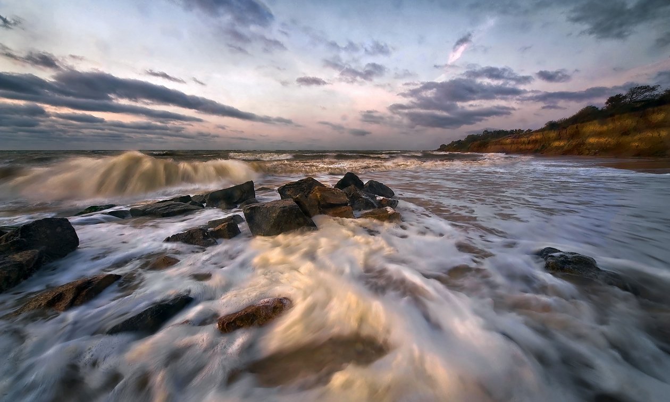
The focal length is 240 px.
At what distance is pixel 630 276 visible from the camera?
2.22 metres

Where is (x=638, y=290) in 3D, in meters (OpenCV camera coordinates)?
(2.56, 0.75, 2.03)

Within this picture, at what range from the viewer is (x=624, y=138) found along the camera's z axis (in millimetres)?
22625

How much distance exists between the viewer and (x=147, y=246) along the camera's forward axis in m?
3.13

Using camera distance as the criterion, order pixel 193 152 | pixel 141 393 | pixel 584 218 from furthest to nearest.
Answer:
pixel 193 152 > pixel 584 218 > pixel 141 393

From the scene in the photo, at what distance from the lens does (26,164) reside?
942 cm

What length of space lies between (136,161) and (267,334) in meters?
9.40

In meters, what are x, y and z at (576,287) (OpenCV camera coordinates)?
(2.04, 0.73, 2.03)

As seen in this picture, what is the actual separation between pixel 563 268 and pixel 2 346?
4.37 meters

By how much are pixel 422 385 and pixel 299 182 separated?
13.9 feet

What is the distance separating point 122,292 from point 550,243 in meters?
4.71

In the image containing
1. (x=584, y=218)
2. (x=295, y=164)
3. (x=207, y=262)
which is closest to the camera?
(x=207, y=262)

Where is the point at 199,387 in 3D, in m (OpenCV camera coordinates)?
(-0.73, 1.01, 1.30)

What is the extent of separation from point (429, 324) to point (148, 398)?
1733 millimetres

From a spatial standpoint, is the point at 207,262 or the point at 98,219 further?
the point at 98,219

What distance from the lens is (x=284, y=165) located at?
1462 cm

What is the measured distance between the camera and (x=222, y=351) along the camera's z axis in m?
1.50

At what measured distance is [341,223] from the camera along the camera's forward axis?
3826 mm

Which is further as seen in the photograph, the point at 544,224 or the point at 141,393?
the point at 544,224

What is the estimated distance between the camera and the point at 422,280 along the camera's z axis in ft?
7.46

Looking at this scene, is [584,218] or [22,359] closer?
[22,359]

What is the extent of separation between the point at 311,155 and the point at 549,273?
27045mm

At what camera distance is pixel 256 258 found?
9.12 ft
